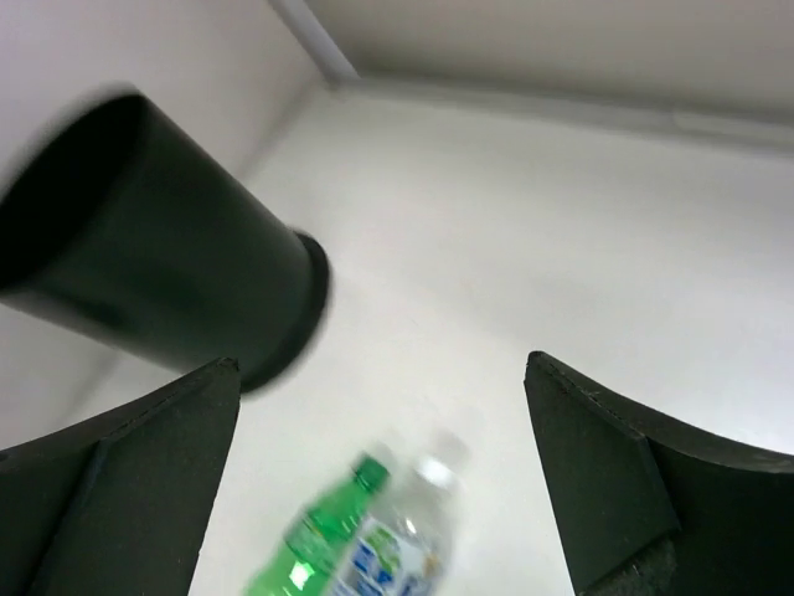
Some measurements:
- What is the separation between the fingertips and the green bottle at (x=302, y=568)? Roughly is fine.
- Something like 31 cm.
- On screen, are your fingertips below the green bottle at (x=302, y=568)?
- No.
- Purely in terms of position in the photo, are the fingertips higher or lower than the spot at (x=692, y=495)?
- The fingertips are higher in the photo.
